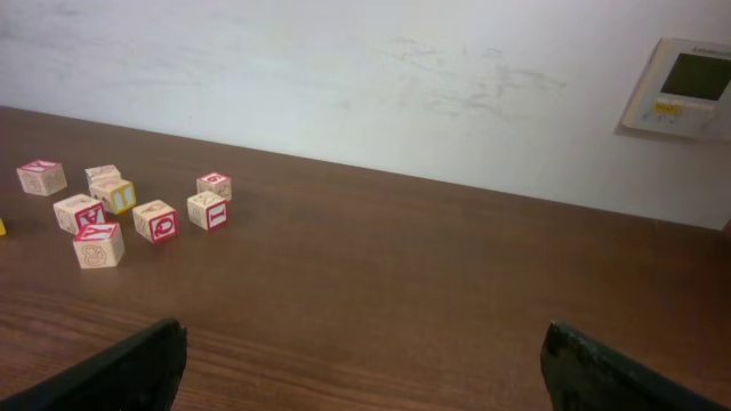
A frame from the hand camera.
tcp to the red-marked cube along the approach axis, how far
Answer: 26.0 centimetres along the approach axis.
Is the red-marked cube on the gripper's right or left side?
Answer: The red-marked cube? left.
